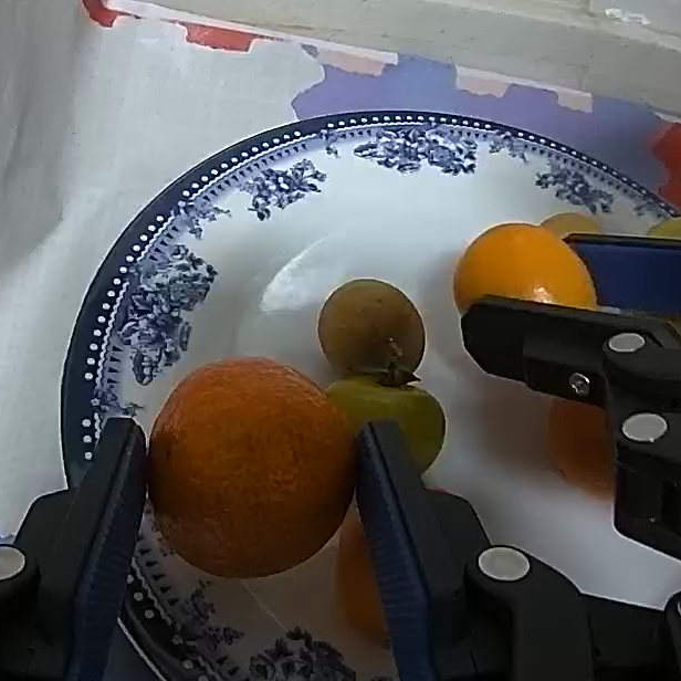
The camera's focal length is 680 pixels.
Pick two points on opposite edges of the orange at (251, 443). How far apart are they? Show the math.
True size: about 3.9 cm
Endpoints: (251, 358), (251, 576)
Apparent size = 576 - 358 = 218 px
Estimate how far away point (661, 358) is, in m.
0.098
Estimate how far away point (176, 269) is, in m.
0.188
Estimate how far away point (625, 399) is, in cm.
9.8
